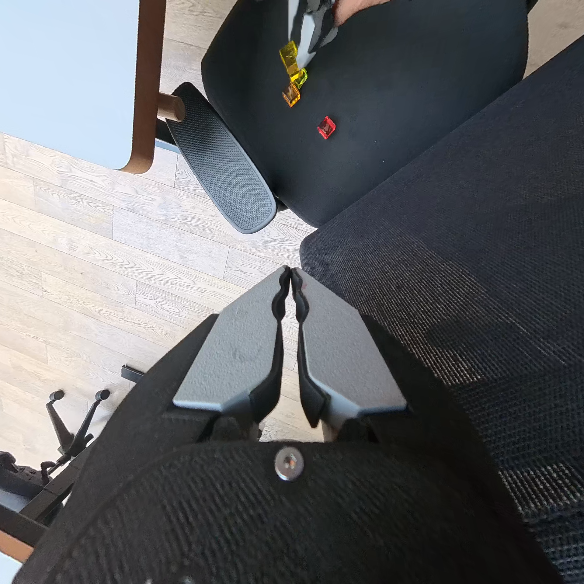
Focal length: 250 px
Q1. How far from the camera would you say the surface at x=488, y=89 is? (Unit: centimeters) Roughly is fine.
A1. Around 43 centimetres

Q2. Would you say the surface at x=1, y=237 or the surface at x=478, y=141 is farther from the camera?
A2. The surface at x=1, y=237

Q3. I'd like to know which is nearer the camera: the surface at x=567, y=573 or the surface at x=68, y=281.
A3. The surface at x=567, y=573

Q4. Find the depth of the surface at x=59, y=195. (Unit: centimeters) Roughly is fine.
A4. Around 119 centimetres

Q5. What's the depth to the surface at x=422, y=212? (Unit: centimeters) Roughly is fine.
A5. Around 23 centimetres

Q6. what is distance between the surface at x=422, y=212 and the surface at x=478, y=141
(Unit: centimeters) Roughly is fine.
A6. Around 11 centimetres

